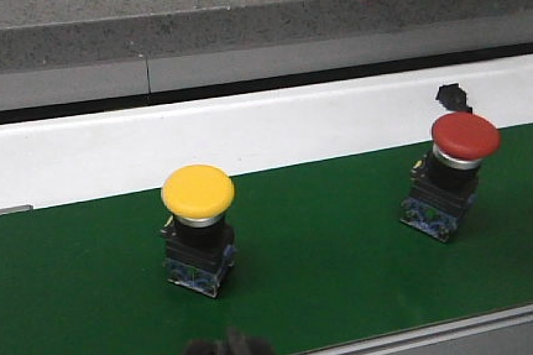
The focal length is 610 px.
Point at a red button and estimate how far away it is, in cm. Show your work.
Location: (464, 136)
Endpoints: (432, 136), (500, 136)
Apparent size = 500 - 432 = 68 px
Real size ≈ 3.8 cm
Depth = focal length × real size / apparent size = 610 × 3.8 / 68 = 34.1 cm
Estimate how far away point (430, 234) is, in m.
0.397
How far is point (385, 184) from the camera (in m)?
0.430
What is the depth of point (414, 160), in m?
0.446
